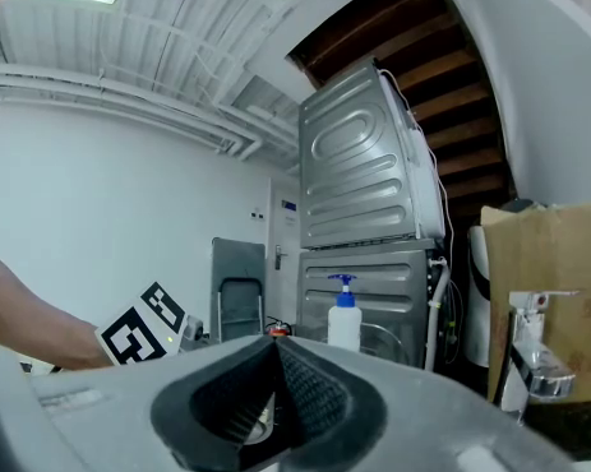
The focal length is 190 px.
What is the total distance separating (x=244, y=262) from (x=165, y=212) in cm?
98.8

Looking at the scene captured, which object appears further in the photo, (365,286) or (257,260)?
(257,260)

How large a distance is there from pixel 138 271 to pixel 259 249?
1311 millimetres

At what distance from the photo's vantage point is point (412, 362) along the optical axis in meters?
0.458

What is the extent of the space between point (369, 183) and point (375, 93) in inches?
15.47

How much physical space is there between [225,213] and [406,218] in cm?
199.3

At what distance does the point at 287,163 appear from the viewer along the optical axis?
2.943 metres

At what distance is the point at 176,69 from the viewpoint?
51.38 inches

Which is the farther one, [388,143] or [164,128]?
[164,128]

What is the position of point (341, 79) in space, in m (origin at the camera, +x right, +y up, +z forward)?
(0.236, 0.753, 0.780)

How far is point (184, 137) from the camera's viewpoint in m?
1.908

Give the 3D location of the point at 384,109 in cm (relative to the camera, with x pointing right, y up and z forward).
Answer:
(34.6, 47.8, 62.8)

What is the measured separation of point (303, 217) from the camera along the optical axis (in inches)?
33.56

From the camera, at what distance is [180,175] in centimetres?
184.1

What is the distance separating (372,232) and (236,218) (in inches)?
75.04

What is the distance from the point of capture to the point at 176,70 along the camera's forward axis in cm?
131.7

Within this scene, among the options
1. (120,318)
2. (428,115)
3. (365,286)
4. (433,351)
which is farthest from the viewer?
(428,115)

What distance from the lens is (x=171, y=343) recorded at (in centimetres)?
13.8

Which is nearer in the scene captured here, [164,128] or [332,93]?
[332,93]

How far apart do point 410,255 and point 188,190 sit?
2099 mm

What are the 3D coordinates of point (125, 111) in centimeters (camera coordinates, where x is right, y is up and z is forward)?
(-170.3, 129.6, 133.4)

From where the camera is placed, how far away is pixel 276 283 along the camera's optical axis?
99.48 inches

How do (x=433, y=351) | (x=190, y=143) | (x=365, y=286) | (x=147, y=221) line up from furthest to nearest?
(x=190, y=143), (x=147, y=221), (x=365, y=286), (x=433, y=351)
